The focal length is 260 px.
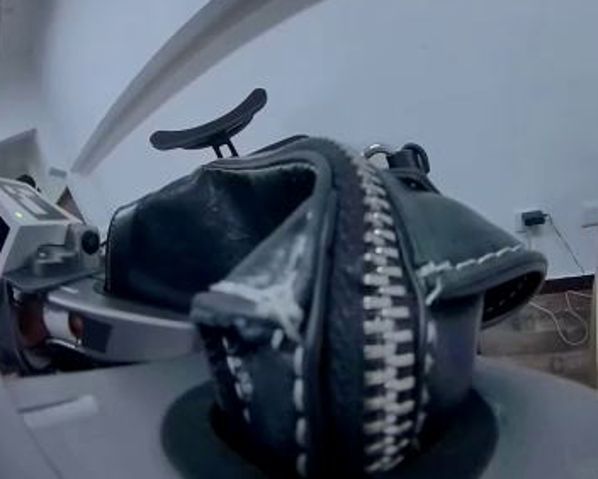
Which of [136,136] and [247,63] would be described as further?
[136,136]

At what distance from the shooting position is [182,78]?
3.547 ft

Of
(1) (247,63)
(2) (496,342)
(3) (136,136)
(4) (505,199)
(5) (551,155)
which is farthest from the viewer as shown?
(3) (136,136)

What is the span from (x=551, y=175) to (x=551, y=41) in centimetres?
41.0

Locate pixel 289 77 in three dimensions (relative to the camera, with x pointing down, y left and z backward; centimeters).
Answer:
(-58.5, 4.9, -82.6)

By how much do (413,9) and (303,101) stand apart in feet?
1.587

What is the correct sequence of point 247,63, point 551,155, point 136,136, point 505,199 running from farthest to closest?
point 136,136, point 247,63, point 505,199, point 551,155

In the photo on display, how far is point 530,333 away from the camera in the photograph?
696mm

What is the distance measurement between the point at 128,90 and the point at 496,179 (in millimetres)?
1771

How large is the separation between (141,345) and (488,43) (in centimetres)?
90.1

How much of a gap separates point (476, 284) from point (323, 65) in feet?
2.984

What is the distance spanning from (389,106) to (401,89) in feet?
0.220

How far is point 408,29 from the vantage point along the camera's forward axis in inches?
21.71

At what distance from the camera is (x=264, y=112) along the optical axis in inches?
38.08

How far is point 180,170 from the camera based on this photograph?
4.848 feet

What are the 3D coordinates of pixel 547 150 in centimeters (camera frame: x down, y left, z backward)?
(-25.4, -74.4, -52.5)

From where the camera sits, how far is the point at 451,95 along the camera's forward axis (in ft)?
1.976

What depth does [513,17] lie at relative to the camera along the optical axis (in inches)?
15.07

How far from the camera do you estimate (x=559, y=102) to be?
0.436 m

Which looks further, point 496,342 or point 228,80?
point 228,80

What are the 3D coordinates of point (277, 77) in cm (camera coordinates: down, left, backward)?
(-60.0, 9.5, -84.9)

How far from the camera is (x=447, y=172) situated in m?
0.741

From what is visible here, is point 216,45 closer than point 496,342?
No
